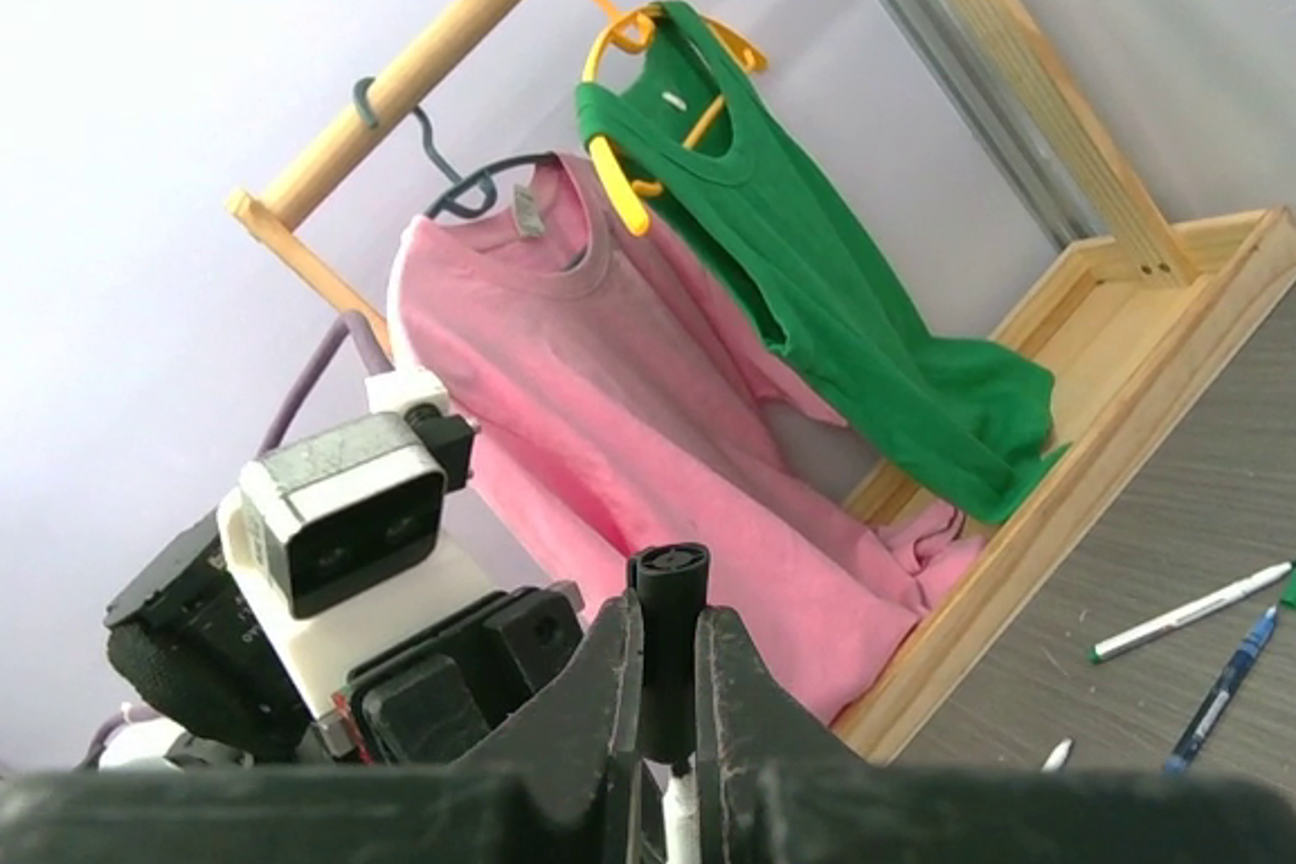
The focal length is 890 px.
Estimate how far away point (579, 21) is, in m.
0.73
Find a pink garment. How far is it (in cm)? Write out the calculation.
Location: (615, 376)
Edge pixels: (424, 218), (881, 668)
Apparent size = sqrt((881 - 424)^2 + (668 - 218)^2) = 641 px
Physical size: about 43.3 cm
Distance from the camera = focal length * physical size / apparent size = 890 * 43.3 / 641 = 60.1 cm
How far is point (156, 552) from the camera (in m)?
0.70
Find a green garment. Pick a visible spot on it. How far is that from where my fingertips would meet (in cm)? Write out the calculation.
Where the fingertips would meet: at (672, 622), depth: about 14.9 cm
Green garment: at (770, 226), depth: about 61.2 cm
Ahead = object depth - fingertip depth = 61.2 - 14.9 = 46.3 cm
Right of the fingertips: about 6.1 cm
Down from the fingertips: about -21.9 cm
Straight-line distance = sqrt(ahead^2 + right^2 + down^2) = sqrt(46.3^2 + 6.1^2 + (-21.9)^2) = 51.6 cm
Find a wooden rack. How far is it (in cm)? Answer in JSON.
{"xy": [1139, 313], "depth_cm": 80.0}
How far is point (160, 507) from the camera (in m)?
0.70
